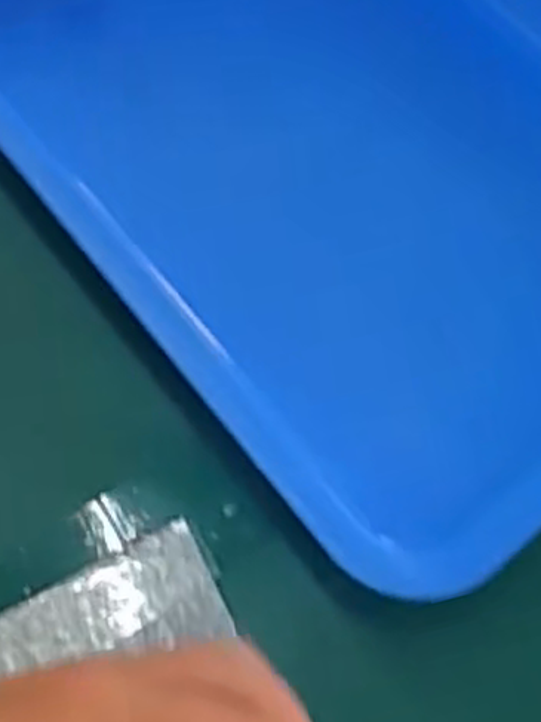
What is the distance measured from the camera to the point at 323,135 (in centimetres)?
55.1

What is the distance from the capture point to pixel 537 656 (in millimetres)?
345

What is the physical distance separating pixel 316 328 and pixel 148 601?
22.8cm

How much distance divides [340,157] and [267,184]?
4.4cm

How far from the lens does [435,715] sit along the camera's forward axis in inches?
13.34

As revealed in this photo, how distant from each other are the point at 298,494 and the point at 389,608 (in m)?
0.050

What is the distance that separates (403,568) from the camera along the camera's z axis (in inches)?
12.88

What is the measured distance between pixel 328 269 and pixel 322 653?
254mm

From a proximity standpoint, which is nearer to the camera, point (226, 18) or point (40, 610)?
point (40, 610)

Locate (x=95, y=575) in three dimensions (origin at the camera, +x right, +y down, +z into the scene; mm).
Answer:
(-58, 70, 350)

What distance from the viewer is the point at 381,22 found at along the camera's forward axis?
1.695 ft

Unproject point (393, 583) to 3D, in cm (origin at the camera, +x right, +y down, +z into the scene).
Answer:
(3.8, 6.8, 32.6)

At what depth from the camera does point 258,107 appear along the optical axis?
0.547 meters

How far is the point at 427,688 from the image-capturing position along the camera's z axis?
0.342 m

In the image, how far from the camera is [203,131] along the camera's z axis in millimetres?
549

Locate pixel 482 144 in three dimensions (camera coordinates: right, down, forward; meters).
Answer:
(0.113, -0.115, 0.522)

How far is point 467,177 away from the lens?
0.524 meters

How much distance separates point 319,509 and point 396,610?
46 mm
